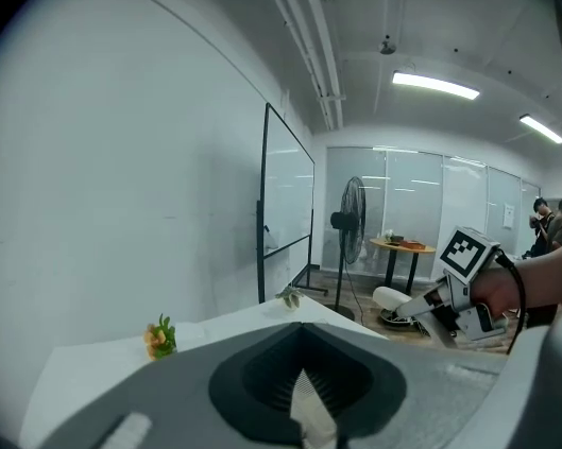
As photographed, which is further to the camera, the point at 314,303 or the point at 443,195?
the point at 443,195

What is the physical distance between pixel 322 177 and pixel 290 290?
2.626 metres

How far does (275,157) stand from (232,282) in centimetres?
88.8

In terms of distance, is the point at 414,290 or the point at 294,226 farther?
the point at 414,290

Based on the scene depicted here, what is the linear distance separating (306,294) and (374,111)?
3.202 m

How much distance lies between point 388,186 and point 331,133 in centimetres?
138.9

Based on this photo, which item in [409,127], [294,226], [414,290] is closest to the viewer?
[294,226]

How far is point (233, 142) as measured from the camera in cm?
104.6

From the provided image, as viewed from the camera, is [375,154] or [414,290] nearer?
[414,290]

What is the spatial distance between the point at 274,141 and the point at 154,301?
41.38 inches

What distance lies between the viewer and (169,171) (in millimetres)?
667

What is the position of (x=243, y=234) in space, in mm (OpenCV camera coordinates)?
(-281, 70, 1206)

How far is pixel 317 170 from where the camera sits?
9.289ft

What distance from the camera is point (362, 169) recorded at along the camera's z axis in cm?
253.6

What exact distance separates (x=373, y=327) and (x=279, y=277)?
1.162 m

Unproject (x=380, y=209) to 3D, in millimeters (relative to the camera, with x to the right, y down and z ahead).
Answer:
(1688, -289, 2447)

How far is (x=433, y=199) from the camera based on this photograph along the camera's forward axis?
2.056 meters

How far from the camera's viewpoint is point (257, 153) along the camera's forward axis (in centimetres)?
131.9

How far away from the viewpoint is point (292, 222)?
51.50 inches

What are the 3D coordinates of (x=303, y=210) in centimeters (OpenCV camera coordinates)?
(21.8, -13.8, 157.8)

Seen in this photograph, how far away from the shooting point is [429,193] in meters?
2.086

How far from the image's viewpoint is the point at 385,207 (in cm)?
241.4

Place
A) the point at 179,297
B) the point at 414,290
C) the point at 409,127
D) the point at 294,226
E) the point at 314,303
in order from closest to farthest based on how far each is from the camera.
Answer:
1. the point at 314,303
2. the point at 179,297
3. the point at 294,226
4. the point at 414,290
5. the point at 409,127
